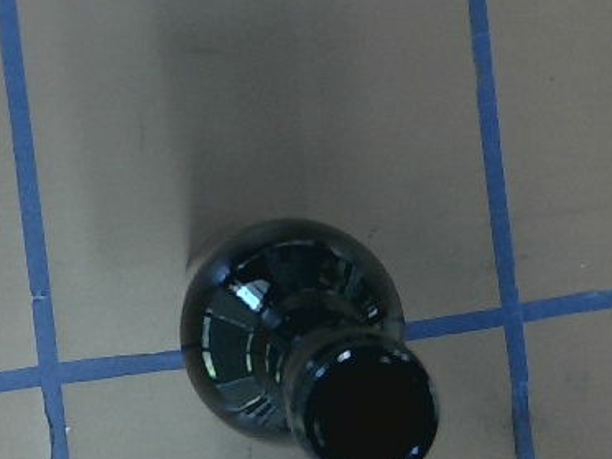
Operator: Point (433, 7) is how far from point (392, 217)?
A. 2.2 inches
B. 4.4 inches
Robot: B. 4.4 inches
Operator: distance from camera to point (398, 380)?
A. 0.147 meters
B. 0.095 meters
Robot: A. 0.147 meters
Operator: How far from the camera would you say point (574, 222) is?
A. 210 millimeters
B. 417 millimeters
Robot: B. 417 millimeters
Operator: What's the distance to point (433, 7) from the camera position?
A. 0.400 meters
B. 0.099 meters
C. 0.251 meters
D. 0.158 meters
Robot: A. 0.400 meters
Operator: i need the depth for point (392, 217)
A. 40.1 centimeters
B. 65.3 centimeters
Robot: A. 40.1 centimeters
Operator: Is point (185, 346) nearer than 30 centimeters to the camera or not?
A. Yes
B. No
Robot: A. Yes
